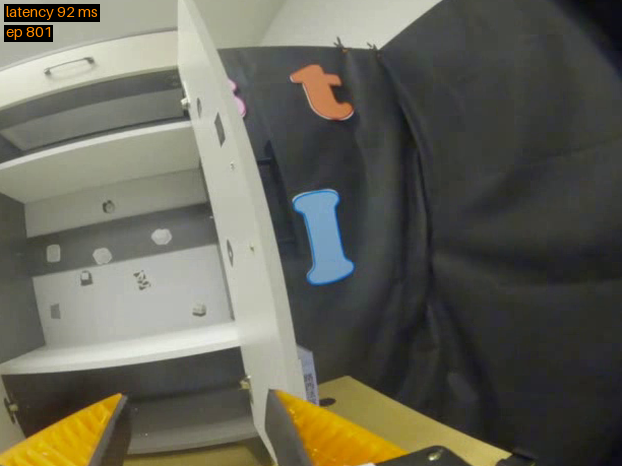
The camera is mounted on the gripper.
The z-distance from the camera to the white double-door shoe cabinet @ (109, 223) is 0.41 m.
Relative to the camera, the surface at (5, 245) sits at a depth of 0.28 m.
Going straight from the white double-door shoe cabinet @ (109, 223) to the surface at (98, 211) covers 0.03 m.
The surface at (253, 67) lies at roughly 0.58 m from the camera.
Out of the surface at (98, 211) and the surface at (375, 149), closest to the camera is the surface at (98, 211).
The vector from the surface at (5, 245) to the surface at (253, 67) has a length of 0.58 m.
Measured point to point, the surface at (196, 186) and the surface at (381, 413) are 0.50 m apart.
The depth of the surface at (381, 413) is 0.43 m.
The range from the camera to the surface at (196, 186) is 0.47 m.
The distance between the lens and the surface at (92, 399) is 0.36 m.
